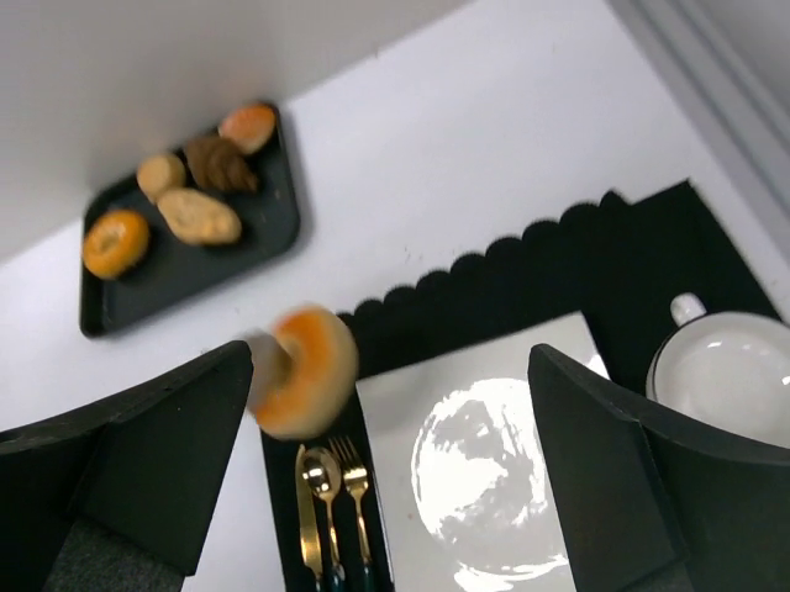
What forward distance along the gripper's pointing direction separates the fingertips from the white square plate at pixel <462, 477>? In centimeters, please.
5.9

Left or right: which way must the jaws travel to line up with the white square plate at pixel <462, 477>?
right

